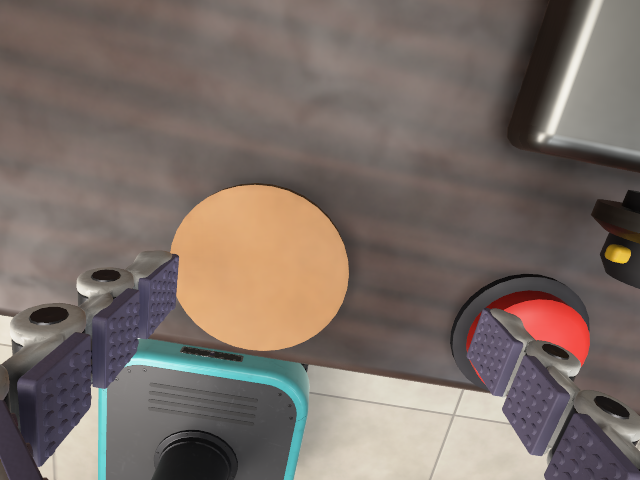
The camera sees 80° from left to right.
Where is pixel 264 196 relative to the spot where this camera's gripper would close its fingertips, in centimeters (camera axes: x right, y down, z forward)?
(-2.9, -4.6, 3.1)

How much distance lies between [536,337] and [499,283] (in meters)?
0.030

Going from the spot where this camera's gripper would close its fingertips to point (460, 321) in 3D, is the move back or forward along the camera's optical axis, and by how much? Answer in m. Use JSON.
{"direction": "forward", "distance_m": 0.053}

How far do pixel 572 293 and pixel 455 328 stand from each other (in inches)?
2.39

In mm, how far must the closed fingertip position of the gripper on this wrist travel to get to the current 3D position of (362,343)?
72

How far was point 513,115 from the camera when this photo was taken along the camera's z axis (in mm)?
164

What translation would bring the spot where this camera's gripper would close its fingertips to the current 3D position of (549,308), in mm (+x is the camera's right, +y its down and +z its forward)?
(107, 7, 35)

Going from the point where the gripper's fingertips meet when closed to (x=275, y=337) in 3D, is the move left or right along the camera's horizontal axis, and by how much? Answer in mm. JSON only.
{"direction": "left", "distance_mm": 27}

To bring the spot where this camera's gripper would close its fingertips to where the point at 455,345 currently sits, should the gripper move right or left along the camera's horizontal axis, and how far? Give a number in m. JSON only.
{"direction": "right", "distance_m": 0.069}

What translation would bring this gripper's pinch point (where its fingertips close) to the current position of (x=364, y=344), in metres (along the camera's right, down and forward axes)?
(0.021, 0.032, 0.062)

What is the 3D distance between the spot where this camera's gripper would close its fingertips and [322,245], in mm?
45

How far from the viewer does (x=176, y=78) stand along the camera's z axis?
16.8 cm

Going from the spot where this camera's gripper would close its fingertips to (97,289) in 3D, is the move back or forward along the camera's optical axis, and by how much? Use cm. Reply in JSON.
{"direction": "back", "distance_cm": 4.0}

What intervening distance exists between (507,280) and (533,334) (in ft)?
0.092

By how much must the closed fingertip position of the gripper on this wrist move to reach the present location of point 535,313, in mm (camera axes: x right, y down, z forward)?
(99, 9, 35)

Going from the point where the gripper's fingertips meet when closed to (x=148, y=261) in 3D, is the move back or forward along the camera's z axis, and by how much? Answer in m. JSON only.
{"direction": "back", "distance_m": 0.019}

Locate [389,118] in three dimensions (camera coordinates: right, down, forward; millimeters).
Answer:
(31, -55, 173)

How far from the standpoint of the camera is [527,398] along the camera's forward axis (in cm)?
11.3

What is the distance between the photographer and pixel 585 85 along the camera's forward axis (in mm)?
140

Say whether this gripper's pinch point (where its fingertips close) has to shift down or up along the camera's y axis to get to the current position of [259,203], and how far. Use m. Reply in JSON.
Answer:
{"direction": "up", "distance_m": 0.043}
